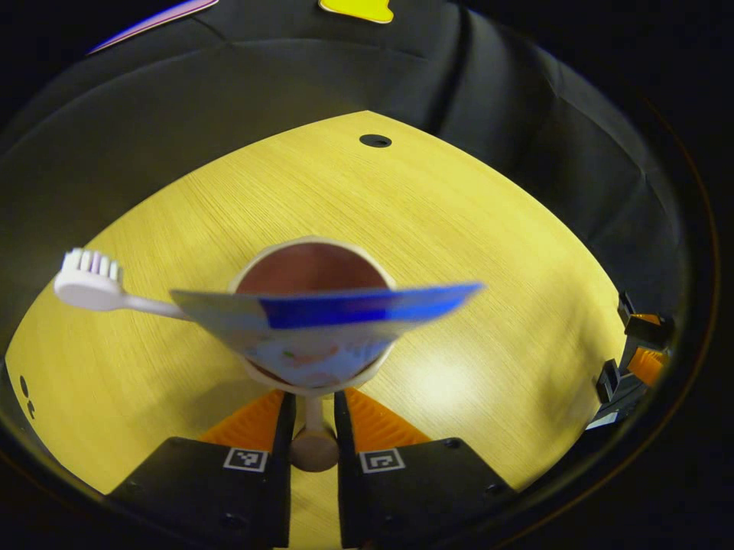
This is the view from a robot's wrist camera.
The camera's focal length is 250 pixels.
How far off is the spot at pixel (297,458) from whoever took this picture (centimeters)? Just the number.
7.1
what's the real distance the spot at pixel (297,458) to the spot at pixel (254,226)
Answer in centimeters. Just the number.
24.9
the depth at the spot at pixel (254,226) (centimeters)? Just the number.
24.4
Range to the spot at pixel (332,451) (centimeters)? Just the number.
7.5
